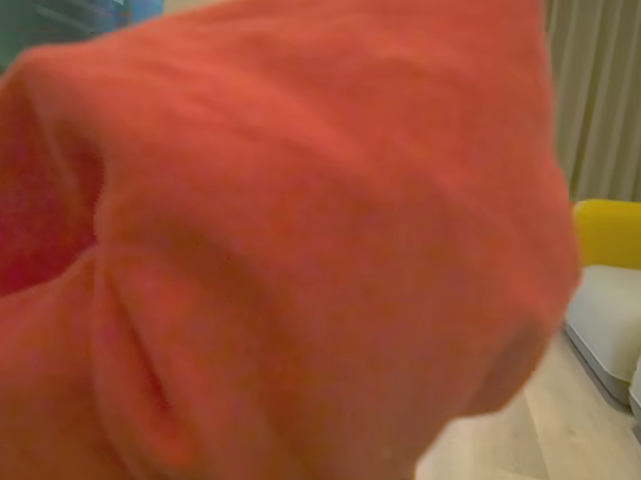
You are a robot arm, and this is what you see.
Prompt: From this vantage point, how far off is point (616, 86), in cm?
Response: 343.7

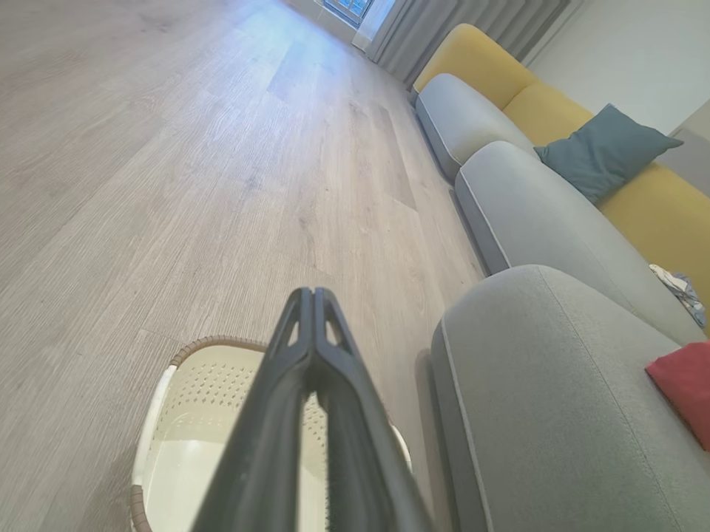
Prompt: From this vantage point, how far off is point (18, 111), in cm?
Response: 63.9

